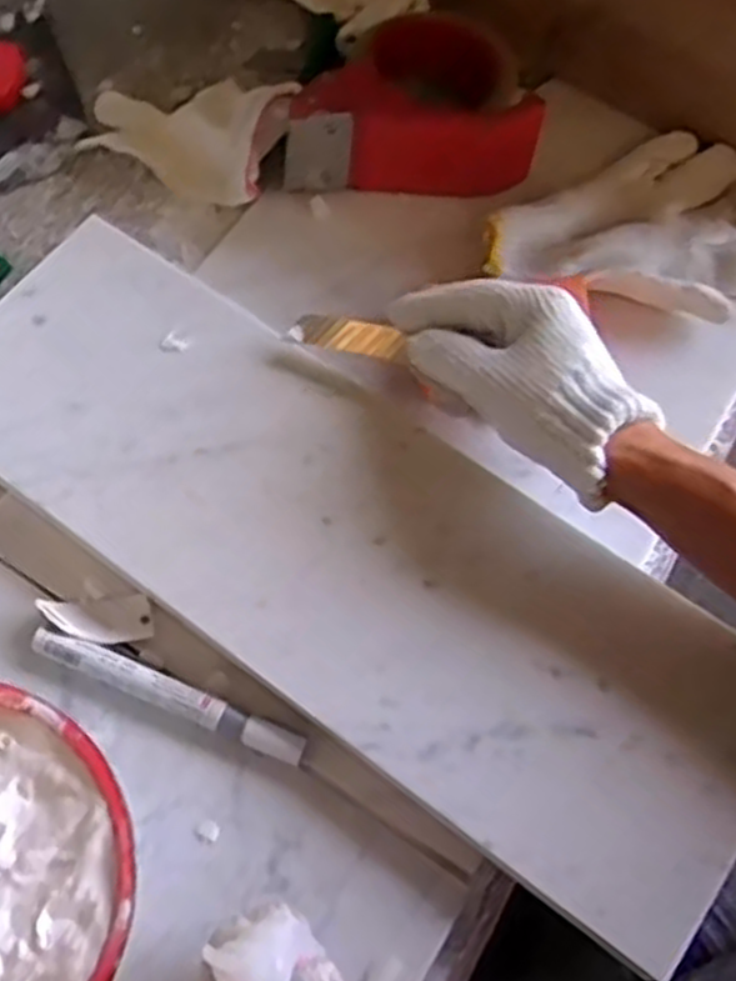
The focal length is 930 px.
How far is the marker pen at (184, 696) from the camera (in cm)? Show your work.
Edges: (34, 633), (302, 754)
True size parallel to the image plane ~ 14.1 cm
Apparent size = sqrt((302 - 34)**2 + (754 - 633)**2) = 294 px
Depth = focal length * true size / apparent size = 930 * 14.1 / 294 = 44.6 cm
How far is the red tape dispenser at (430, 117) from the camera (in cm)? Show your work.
Edges: (288, 107), (545, 107)
True size parallel to the image plane ~ 15.4 cm
Apparent size = 545 - 288 = 257 px
Depth = focal length * true size / apparent size = 930 * 15.4 / 257 = 55.7 cm
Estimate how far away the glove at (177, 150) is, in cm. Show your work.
Edges: (79, 143), (276, 142)
True size parallel to the image plane ~ 12.4 cm
Apparent size = sqrt((276 - 79)**2 + (143 - 142)**2) = 197 px
Depth = focal length * true size / apparent size = 930 * 12.4 / 197 = 58.5 cm
